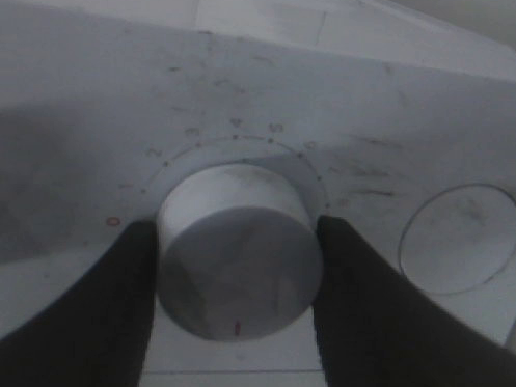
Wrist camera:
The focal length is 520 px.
is the numbered dial located at (238, 205) over 0.7 inches wide
[A] No [B] Yes
=> B
The round button located at (467, 241) is how far from the camera?
[A] 1.0 inches [B] 3.1 inches [C] 5.5 inches [D] 1.7 inches
=> C
